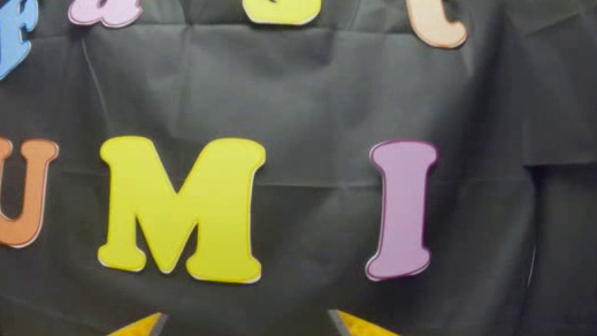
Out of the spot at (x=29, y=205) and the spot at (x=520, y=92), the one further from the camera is the spot at (x=520, y=92).
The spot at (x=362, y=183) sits 723 mm from the camera.
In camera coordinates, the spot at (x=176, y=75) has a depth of 761 mm.
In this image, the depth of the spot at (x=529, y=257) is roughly 834 mm.
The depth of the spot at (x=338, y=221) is 704 mm.
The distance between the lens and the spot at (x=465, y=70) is 802 mm.
